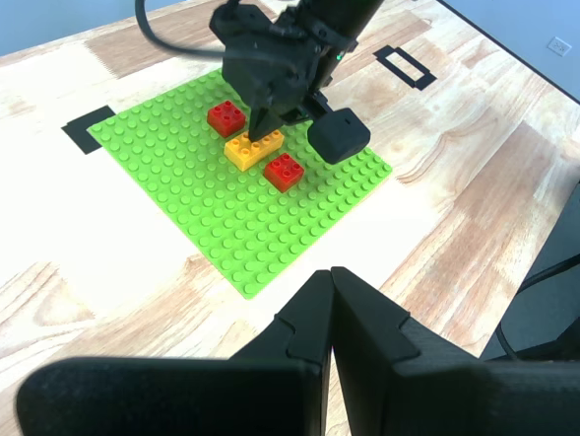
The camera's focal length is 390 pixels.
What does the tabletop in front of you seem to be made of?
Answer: It seems to be made of light wood, or a wood-look surface.
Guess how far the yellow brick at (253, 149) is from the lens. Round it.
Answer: 42 cm
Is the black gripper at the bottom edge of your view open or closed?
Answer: Its fingers look closed, meeting with little or no gap between them.
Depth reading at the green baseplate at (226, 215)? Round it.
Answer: 40 cm
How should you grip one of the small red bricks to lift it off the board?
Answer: Grip opposite sides firmly, pull straight up.
